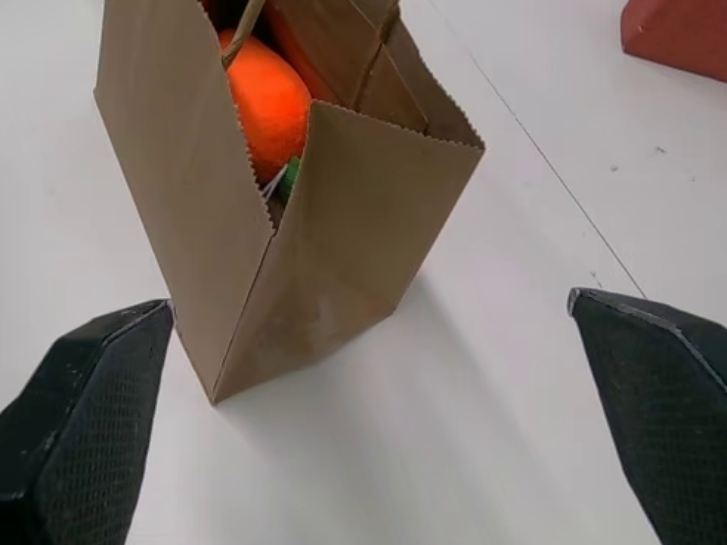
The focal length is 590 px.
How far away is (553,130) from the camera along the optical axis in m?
0.41

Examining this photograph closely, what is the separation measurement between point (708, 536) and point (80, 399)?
0.07m

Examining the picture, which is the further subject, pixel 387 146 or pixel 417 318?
pixel 417 318

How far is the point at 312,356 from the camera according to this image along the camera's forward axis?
0.898ft

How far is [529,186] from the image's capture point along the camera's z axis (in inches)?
14.92

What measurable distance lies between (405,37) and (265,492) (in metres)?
0.19

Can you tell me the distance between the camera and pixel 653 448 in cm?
8.3

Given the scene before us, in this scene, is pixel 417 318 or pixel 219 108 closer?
pixel 219 108

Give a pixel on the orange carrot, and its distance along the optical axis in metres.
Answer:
[269, 101], 0.243 metres

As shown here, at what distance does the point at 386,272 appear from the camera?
0.793 feet

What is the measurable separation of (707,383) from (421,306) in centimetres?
23.8

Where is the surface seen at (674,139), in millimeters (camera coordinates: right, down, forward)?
(224, -97, 434)

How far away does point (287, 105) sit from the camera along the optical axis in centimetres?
24.5

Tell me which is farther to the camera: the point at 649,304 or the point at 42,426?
the point at 649,304

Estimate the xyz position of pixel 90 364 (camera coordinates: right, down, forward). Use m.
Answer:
(-0.033, 0.011, 0.070)

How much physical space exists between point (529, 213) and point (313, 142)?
24.3cm

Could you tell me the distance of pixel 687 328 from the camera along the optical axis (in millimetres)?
79

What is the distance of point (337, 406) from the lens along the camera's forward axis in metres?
0.27
